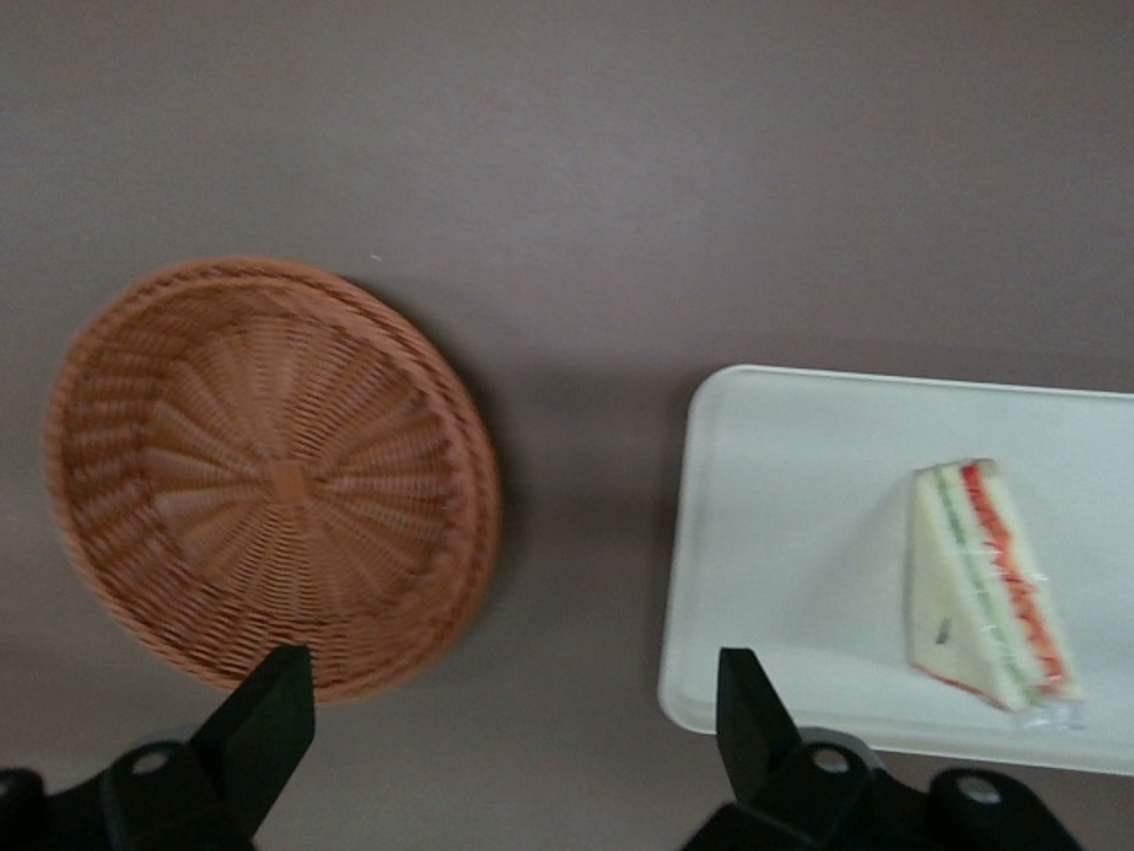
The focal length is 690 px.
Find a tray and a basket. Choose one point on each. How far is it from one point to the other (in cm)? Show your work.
Tray: pixel (778, 532), depth ≈ 46.1 cm
Basket: pixel (266, 470), depth ≈ 46.6 cm
Offset across the image ≈ 34.9 cm
Depth offset = 46.6 − 46.1 = 0.5 cm
Total distance = √(offset across the image² + depth offset²) = √(34.9² + 0.5²) = 34.9 cm
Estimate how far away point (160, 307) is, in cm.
40.6
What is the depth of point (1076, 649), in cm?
46.4
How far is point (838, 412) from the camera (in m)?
0.44
